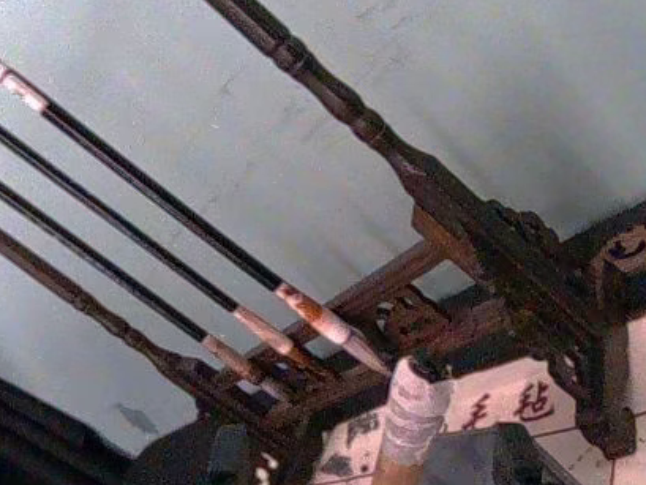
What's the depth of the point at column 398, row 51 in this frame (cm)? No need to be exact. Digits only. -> 34
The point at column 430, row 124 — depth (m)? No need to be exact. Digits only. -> 0.37
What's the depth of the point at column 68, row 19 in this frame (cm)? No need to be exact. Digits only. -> 40
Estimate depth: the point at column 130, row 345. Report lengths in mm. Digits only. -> 411
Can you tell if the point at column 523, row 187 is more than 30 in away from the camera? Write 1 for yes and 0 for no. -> 0
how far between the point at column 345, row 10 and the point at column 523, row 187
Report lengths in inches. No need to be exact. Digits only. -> 6
